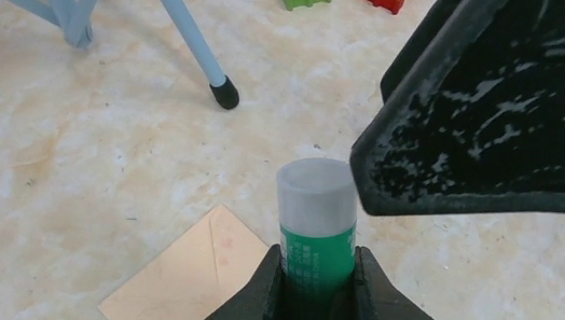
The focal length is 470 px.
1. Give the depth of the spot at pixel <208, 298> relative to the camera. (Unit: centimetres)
32.4 centimetres from the camera.
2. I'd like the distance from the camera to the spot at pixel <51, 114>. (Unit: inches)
The camera is 15.9 inches from the spot at pixel <51, 114>.
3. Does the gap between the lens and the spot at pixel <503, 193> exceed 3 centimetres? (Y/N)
Y
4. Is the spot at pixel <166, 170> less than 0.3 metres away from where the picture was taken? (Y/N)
N
